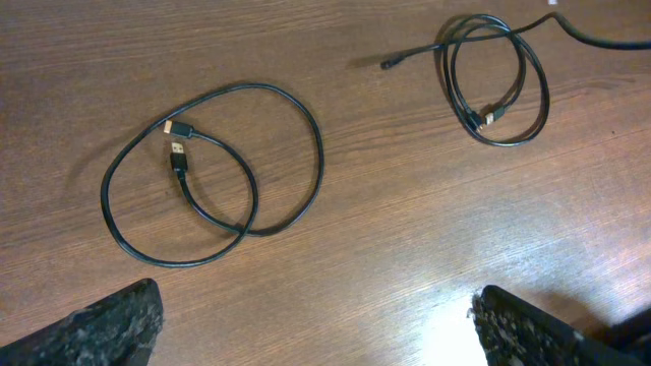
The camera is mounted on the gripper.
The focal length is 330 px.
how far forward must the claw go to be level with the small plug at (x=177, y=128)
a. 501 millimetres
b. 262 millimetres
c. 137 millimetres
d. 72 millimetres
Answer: b
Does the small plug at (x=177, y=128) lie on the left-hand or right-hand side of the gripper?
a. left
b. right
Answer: a
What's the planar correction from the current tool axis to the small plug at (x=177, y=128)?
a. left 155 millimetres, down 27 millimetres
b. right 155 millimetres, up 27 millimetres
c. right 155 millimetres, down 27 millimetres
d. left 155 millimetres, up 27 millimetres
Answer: a
